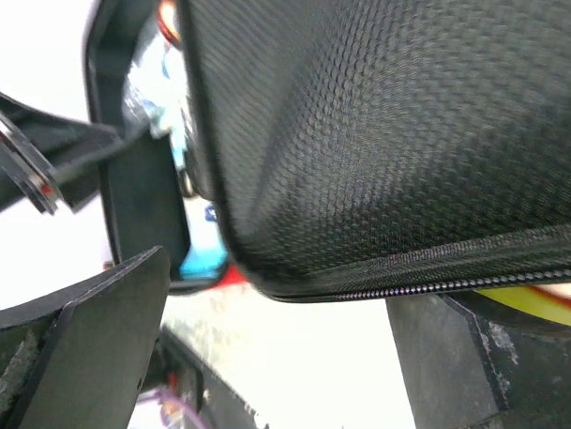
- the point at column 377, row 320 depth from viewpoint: 23 centimetres
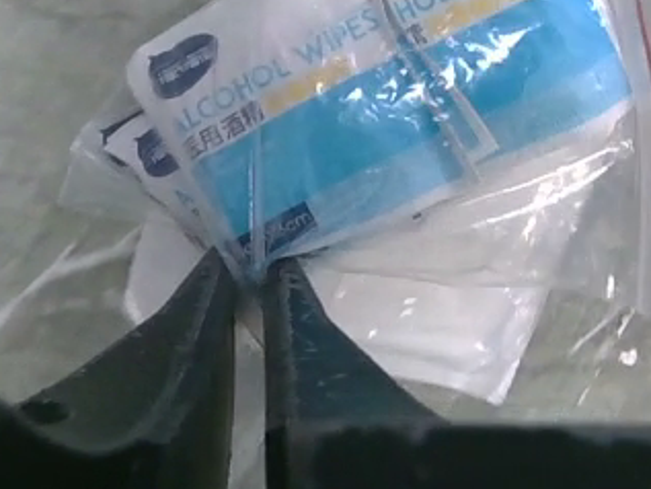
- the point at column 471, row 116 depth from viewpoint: 17 centimetres
